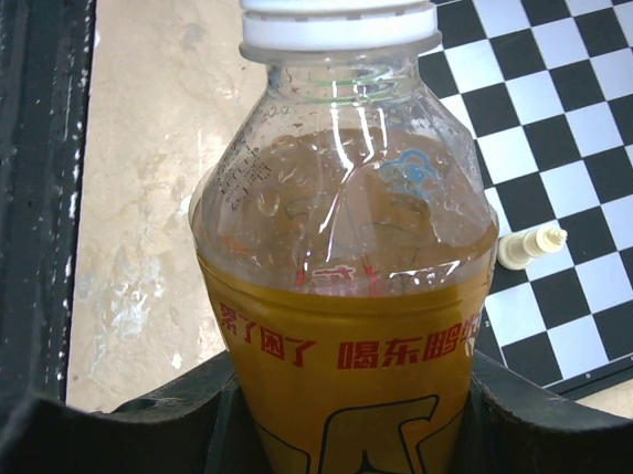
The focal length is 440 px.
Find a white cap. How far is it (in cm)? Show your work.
Pixel: (276, 24)
Edges: (243, 25), (436, 25)
Size in pixels = 436 - 243 = 193 px
Real size ≈ 2.9 cm
Distance from the camera = focal length × real size / size in pixels = 440 × 2.9 / 193 = 6.6 cm
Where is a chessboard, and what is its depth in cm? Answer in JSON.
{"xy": [588, 135], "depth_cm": 31.6}
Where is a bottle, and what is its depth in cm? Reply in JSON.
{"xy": [343, 220], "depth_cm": 6.5}
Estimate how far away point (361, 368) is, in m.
0.070
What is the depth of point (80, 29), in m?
0.311
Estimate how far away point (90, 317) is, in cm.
29.3
